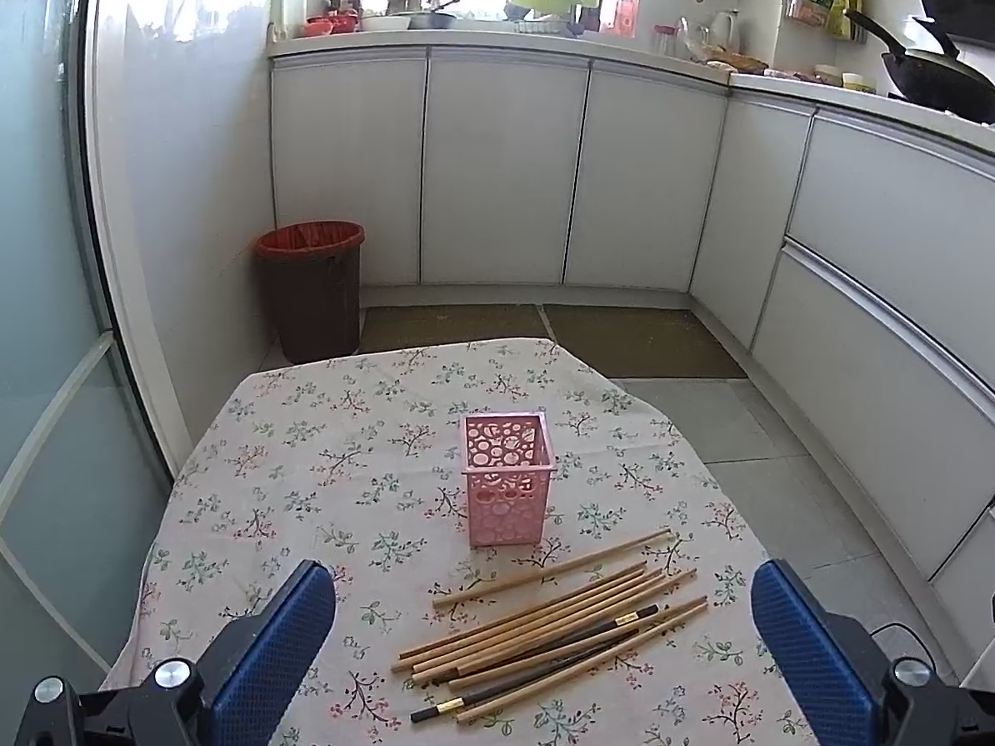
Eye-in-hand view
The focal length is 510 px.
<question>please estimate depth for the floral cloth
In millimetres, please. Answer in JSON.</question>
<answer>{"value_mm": 521}</answer>
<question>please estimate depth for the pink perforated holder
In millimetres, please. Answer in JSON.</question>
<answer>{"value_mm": 462}</answer>
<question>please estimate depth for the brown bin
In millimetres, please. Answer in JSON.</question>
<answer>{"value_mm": 969}</answer>
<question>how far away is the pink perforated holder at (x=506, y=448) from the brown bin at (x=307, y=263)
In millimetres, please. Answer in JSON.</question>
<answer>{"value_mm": 782}</answer>
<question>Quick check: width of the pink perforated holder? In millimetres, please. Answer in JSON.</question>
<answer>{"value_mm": 67}</answer>
